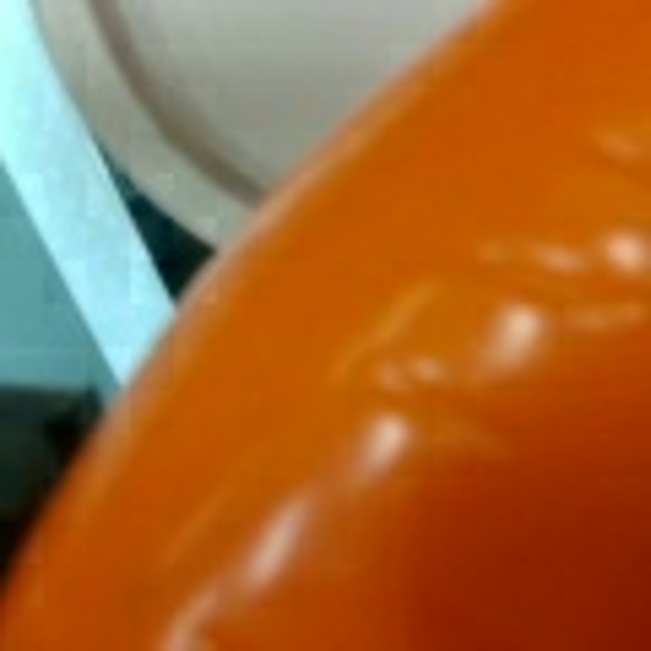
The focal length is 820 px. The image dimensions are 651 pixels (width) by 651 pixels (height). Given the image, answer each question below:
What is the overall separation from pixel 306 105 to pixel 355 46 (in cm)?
1.4

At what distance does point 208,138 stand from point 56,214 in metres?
0.042

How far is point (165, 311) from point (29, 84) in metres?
0.054

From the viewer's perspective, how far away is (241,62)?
157mm

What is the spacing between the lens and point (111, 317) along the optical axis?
7.37 inches

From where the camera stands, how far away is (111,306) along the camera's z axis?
18.6 cm

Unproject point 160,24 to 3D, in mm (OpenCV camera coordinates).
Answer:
(-35, -60, 153)

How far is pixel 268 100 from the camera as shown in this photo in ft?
0.523

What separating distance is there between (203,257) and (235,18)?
0.051 m

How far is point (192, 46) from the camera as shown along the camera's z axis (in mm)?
155

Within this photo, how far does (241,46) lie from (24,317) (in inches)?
3.17

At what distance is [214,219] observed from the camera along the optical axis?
158mm

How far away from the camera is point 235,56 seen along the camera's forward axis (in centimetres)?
15.6

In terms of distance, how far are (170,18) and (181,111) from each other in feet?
0.053

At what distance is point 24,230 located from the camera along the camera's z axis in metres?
0.182

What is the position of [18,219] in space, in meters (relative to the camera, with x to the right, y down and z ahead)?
(-0.073, -0.029, 0.181)

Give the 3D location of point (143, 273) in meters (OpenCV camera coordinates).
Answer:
(-0.046, -0.017, 0.183)

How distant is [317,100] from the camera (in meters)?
0.160
